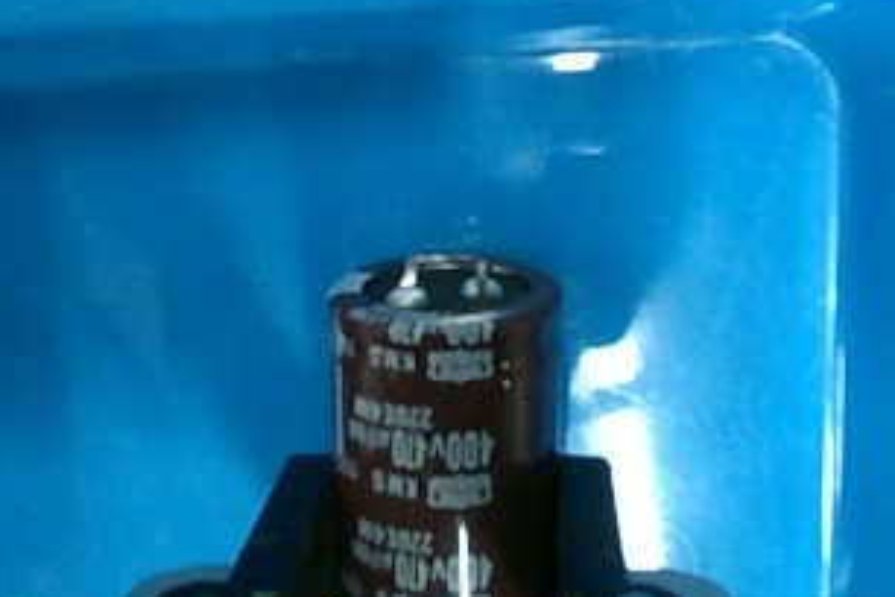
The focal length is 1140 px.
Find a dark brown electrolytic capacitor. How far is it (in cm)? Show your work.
Position in the image: (443, 364)
Edge pixels: (337, 459), (551, 459)
Span in the image = 551 - 337 = 214 px
Real span: about 2.6 cm
Depth = focal length * real span / span in the image = 1140 * 2.6 / 214 = 13.9 cm
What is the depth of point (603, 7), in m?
0.133
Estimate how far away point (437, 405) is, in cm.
13.2
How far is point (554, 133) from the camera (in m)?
0.157
